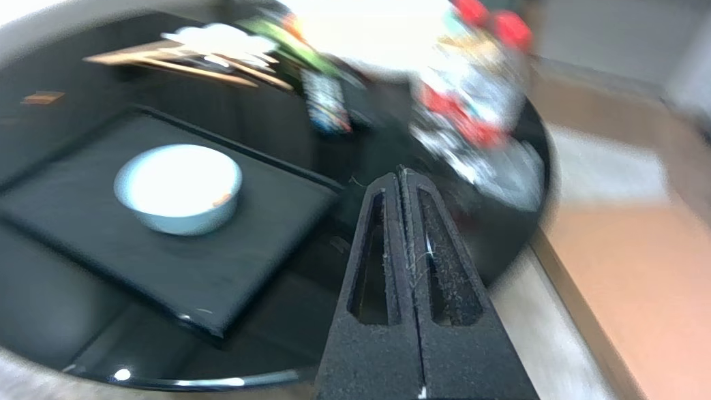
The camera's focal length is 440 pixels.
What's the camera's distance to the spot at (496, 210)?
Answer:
582mm
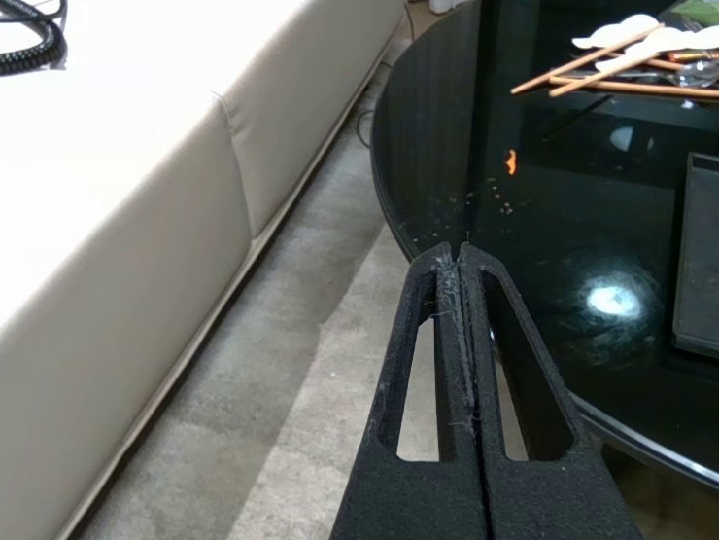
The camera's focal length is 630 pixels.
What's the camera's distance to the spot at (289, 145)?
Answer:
1115mm
